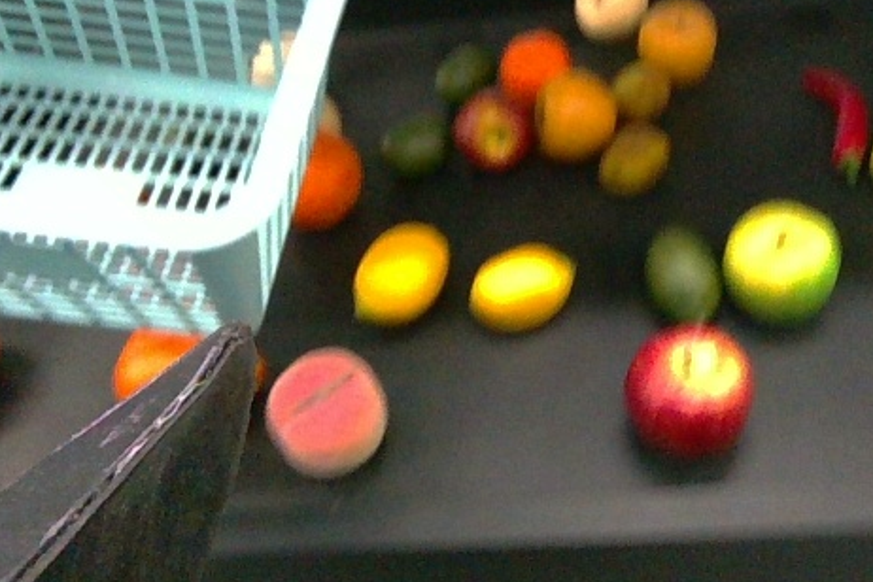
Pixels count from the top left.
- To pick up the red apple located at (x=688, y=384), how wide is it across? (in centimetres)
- Approximately 8 cm.
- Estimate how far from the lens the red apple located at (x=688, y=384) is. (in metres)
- It's 0.47 m away.
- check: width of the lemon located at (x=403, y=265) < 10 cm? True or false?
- True
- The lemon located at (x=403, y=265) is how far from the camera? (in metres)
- 0.60 m or so.
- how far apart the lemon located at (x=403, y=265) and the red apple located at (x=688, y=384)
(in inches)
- 10 in or so.
